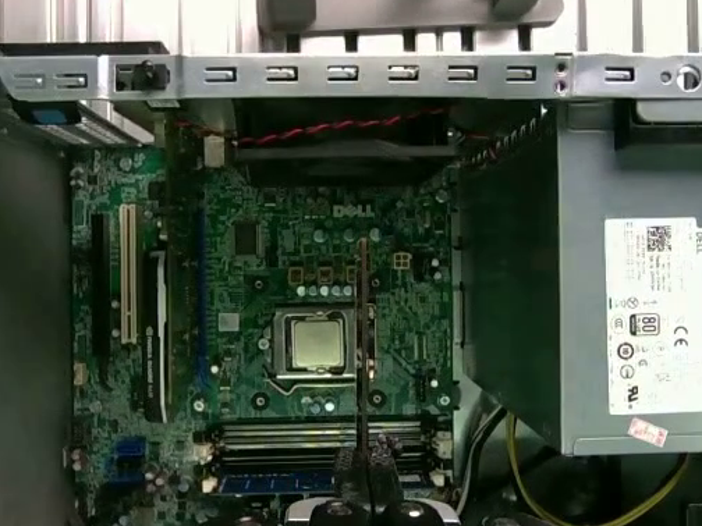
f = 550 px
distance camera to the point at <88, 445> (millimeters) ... 342
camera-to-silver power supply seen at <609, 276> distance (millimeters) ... 222
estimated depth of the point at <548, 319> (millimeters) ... 232
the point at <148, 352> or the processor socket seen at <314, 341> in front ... point at <148, 352>
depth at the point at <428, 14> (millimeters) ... 370
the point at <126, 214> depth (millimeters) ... 332
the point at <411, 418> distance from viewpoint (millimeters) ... 360
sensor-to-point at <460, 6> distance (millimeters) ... 371
